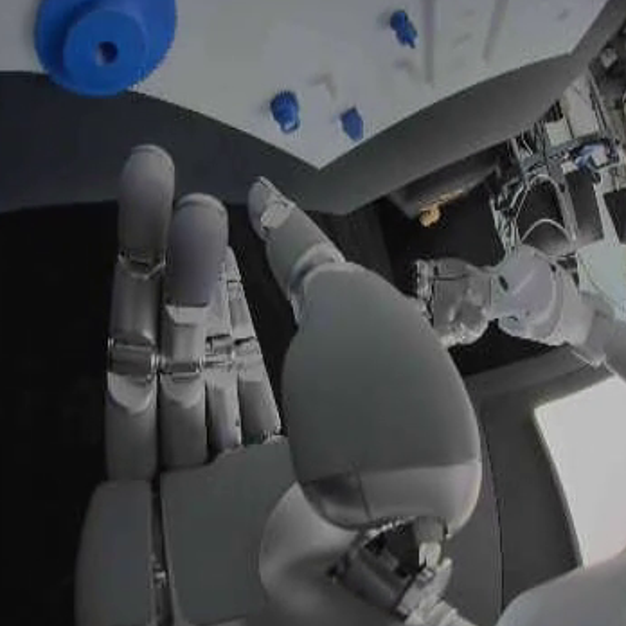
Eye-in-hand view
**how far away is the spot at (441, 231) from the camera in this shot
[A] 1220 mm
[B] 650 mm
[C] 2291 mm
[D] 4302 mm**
C

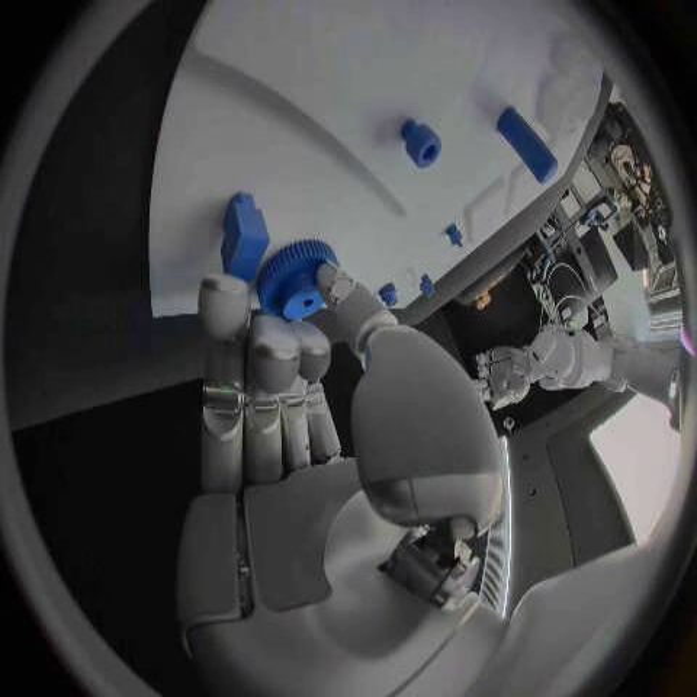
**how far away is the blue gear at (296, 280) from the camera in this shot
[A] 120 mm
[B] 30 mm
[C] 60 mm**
A

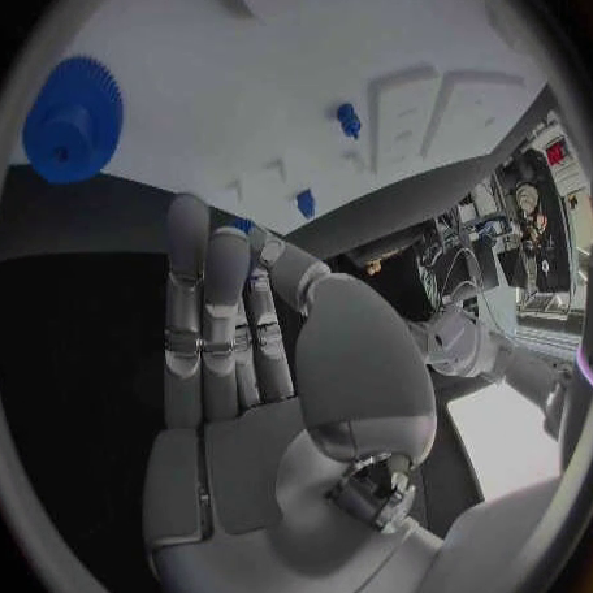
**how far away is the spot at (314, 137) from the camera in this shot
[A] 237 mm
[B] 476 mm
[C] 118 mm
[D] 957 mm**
C

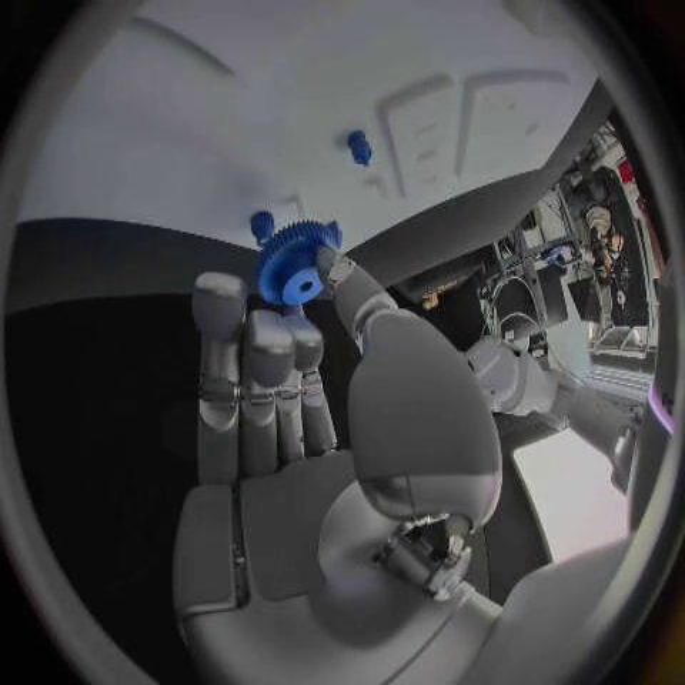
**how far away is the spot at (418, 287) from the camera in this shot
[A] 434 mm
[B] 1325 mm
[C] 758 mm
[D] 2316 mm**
B

